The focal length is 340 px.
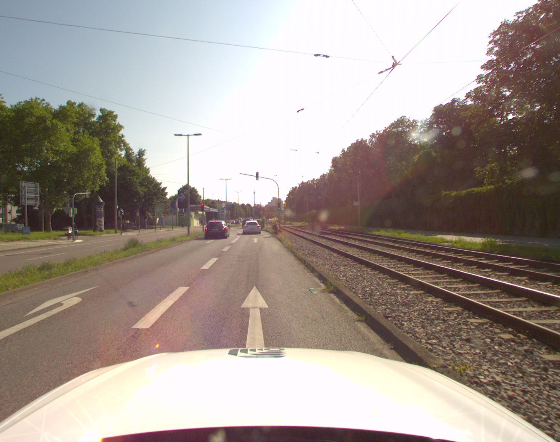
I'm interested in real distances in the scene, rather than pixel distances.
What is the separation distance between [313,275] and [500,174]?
16942 millimetres

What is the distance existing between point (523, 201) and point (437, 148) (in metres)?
18.4

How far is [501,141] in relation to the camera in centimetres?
1968

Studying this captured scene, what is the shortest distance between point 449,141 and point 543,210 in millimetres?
22775

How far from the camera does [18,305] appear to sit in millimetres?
6119

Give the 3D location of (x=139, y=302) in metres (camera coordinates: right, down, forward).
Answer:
(-2.74, 1.55, 6.47)

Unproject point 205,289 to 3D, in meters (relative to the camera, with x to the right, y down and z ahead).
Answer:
(-1.74, 1.55, 7.76)

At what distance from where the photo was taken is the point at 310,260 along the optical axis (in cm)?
1278

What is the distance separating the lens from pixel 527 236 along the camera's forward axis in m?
19.8

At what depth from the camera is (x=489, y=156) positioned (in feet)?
73.4

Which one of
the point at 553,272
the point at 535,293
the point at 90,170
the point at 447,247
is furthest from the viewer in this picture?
the point at 90,170

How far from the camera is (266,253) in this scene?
53.0 feet

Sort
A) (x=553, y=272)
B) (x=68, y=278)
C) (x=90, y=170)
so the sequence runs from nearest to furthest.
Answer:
(x=68, y=278)
(x=553, y=272)
(x=90, y=170)

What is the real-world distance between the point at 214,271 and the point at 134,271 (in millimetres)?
2574

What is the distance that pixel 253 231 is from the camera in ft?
112

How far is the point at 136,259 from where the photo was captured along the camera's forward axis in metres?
13.9

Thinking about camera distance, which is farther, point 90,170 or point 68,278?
point 90,170

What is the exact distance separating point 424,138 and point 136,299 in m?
43.8

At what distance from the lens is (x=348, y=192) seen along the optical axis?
62613mm

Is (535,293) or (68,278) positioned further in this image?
(68,278)

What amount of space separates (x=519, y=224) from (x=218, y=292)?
19602 mm

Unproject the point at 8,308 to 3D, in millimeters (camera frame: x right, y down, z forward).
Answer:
(-4967, 1577, 5907)
